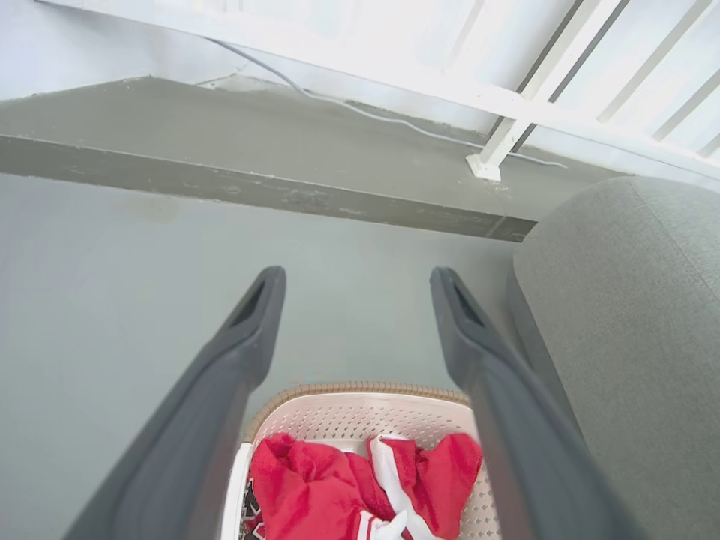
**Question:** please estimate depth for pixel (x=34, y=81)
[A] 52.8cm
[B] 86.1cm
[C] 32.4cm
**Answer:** [A]

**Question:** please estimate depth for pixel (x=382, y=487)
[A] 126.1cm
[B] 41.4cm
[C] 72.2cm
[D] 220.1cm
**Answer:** [B]

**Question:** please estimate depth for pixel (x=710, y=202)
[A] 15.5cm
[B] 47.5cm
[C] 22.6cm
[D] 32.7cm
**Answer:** [B]

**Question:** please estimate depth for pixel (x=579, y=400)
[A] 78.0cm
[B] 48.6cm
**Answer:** [B]

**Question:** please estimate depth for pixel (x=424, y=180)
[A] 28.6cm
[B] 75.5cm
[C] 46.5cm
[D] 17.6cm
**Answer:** [B]

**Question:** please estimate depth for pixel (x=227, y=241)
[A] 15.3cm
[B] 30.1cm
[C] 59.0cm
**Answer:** [C]

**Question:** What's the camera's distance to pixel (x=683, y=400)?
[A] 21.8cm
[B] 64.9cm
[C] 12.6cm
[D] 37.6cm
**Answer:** [D]

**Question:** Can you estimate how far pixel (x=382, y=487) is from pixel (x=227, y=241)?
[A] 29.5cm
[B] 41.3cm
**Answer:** [B]

